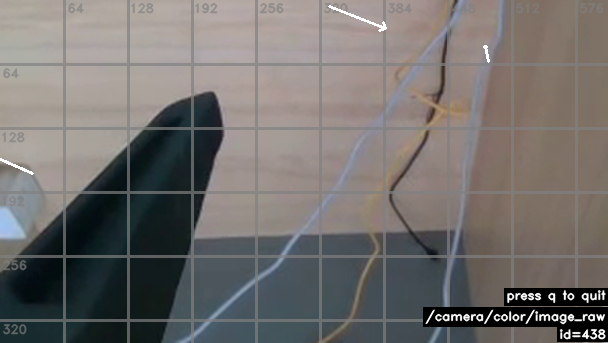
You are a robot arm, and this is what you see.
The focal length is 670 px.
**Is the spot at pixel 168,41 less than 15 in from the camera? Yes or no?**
no

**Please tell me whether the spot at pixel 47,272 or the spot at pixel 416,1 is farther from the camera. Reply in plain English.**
It would be the spot at pixel 416,1.

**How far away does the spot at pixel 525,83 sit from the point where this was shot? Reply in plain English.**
The spot at pixel 525,83 sits about 28 in away.

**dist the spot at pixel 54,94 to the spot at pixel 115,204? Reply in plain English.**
Looks like 37 in.

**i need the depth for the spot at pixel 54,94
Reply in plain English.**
About 39 in from the camera.

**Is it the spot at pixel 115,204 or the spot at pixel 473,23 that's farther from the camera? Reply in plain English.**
The spot at pixel 473,23 is the farther one.

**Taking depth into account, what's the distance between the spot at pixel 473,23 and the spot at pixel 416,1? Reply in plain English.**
The distance is about 3 in.

